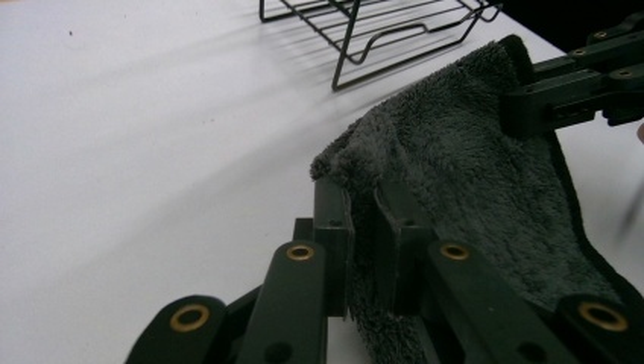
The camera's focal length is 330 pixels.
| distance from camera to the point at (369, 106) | 10.5 in |
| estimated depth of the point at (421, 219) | 3.0 in |
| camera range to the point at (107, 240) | 6.4 in |
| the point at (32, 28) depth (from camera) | 9.3 in |
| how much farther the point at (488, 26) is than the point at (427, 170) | 10.3 in |
